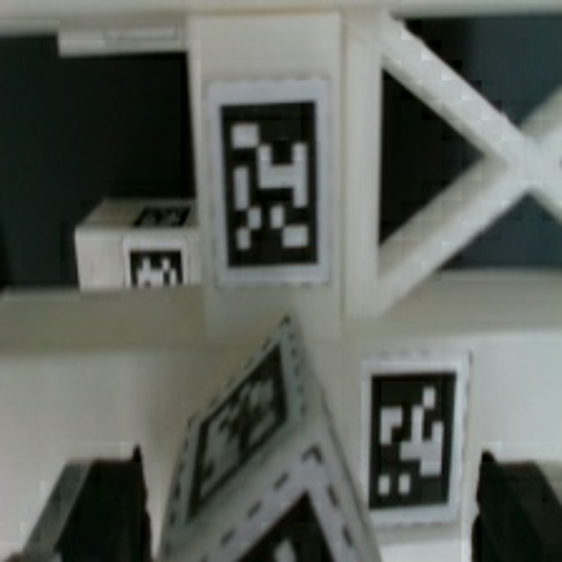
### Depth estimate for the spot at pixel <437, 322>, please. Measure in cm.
9.3 cm

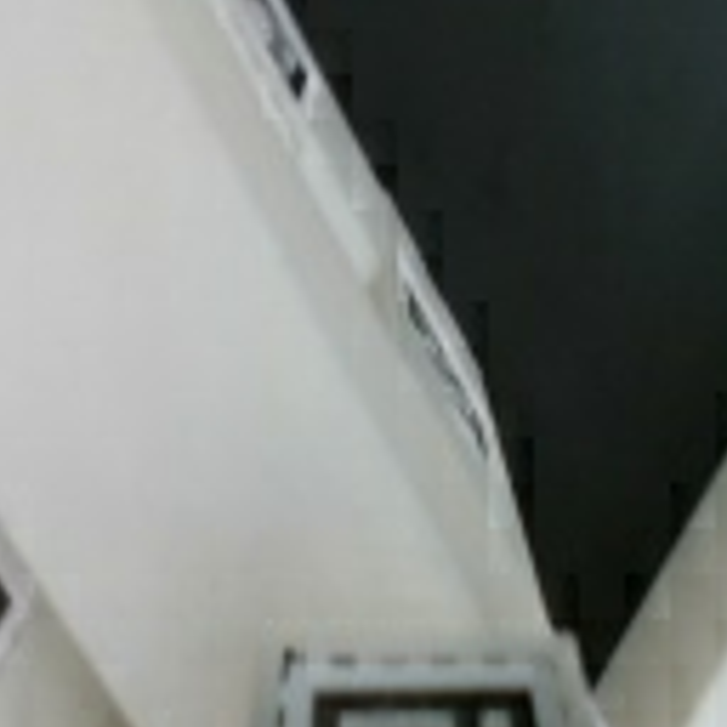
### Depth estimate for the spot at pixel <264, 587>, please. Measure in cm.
8.8 cm

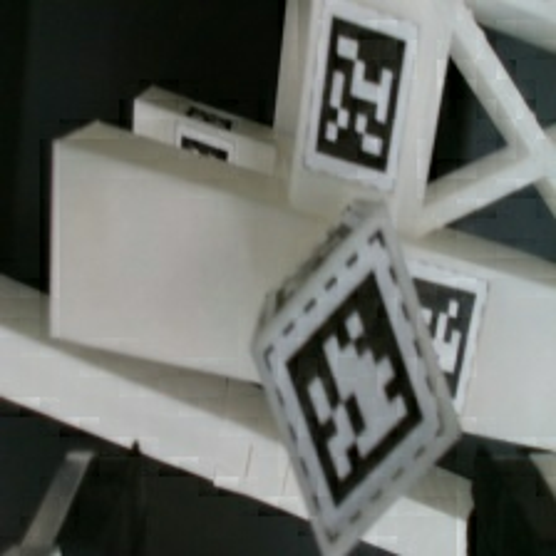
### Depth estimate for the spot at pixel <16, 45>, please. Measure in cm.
18.6 cm

